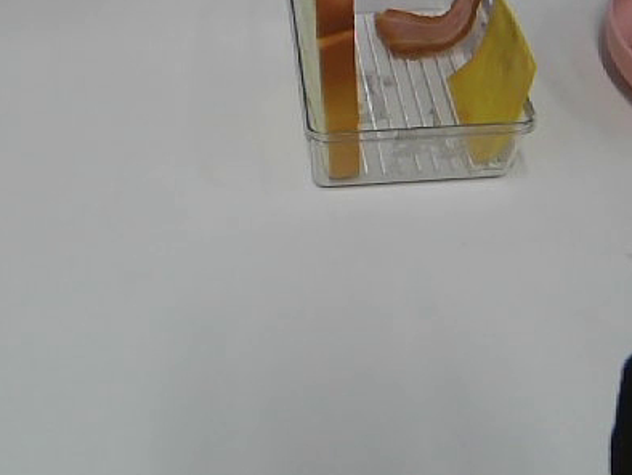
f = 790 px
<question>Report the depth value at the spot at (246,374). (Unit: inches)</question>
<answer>Roughly 16 inches</answer>
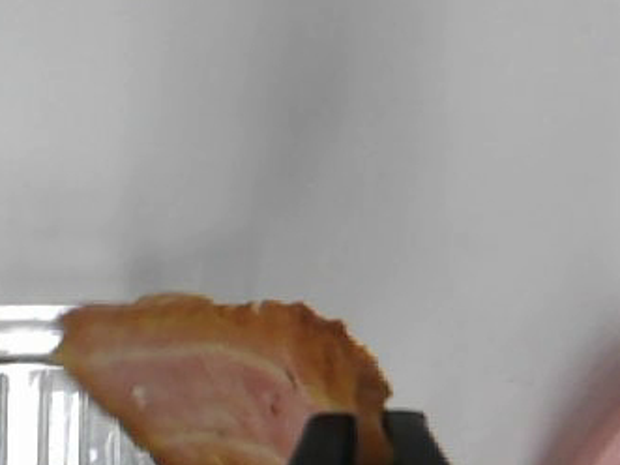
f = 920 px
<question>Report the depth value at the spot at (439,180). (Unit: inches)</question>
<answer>Roughly 11 inches</answer>
